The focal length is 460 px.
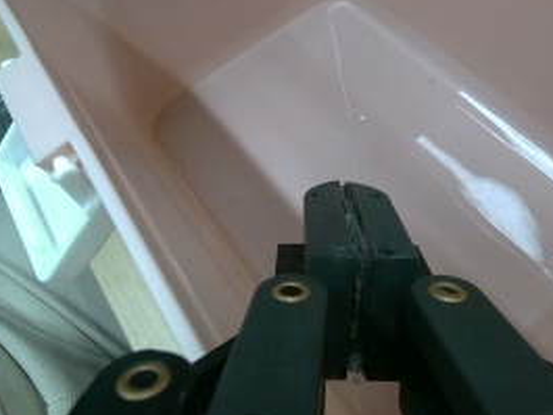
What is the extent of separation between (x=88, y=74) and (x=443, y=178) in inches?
6.81

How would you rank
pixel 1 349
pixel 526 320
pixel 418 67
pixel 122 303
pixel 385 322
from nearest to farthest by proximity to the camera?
1. pixel 385 322
2. pixel 526 320
3. pixel 122 303
4. pixel 418 67
5. pixel 1 349

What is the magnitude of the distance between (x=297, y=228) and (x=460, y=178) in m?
0.080

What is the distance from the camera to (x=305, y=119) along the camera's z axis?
0.786ft

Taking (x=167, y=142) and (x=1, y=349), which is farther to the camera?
(x=1, y=349)

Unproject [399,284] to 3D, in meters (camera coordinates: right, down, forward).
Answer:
(0.021, 0.013, 0.077)

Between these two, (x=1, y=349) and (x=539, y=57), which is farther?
(x=1, y=349)

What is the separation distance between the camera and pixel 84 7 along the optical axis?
200 mm

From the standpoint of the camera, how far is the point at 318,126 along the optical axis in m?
0.236

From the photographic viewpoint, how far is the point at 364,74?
0.802 feet

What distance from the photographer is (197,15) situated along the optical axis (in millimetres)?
234

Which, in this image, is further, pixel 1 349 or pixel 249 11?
pixel 1 349

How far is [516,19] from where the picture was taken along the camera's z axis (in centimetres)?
18.2

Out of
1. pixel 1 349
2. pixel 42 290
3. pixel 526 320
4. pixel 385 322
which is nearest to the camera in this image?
pixel 385 322

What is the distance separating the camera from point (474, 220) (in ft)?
0.650

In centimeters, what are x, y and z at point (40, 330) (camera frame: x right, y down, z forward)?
(-15.4, 8.0, 30.7)

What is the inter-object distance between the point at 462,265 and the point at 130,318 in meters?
0.150

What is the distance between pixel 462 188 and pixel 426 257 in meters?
0.038

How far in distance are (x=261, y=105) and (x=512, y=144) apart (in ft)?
0.426

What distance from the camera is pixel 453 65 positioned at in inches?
9.15

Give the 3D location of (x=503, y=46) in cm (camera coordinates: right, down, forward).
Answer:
(10.3, -7.3, 19.7)

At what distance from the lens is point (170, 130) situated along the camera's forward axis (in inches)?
10.04

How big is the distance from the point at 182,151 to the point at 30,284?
0.528 feet
